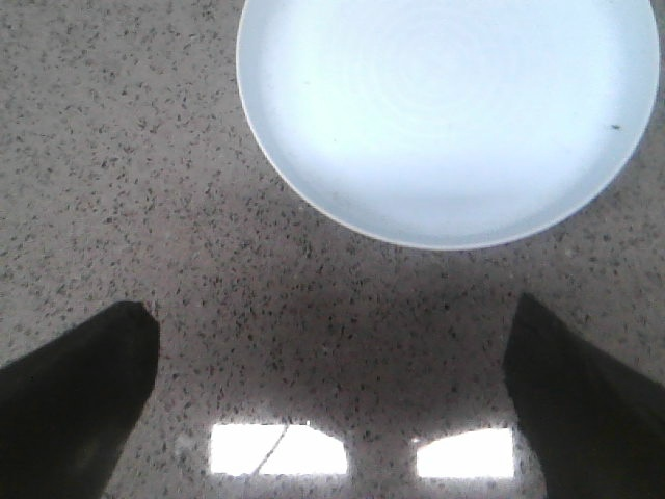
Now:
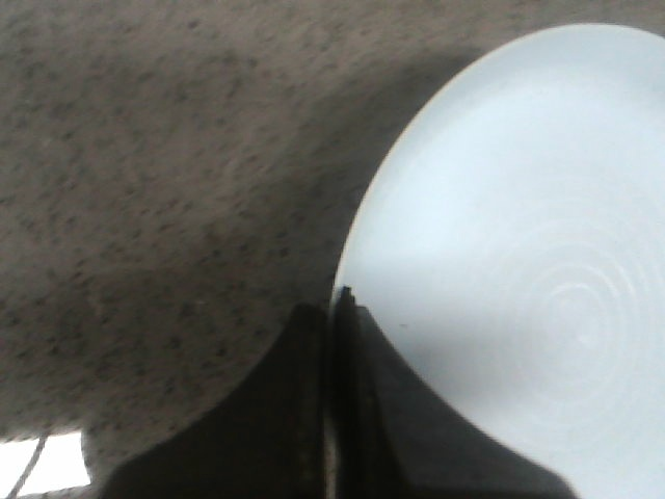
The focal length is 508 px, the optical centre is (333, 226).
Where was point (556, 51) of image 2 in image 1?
out of view
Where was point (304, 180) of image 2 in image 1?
out of view
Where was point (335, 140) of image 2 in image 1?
out of view
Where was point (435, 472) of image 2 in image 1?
on the gripper
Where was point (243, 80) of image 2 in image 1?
out of view
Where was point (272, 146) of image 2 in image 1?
out of view
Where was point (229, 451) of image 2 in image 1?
on the gripper
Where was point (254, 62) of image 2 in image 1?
out of view
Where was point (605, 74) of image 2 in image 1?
out of view
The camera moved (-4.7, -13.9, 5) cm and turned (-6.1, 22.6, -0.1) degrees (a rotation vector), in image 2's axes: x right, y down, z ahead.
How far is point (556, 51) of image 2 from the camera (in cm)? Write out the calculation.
In image 1: out of view, so can't triangulate
Depth by eye ~ 16.9 cm
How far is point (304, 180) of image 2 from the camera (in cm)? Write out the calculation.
In image 1: out of view, so can't triangulate
Depth by eye ~ 19.0 cm
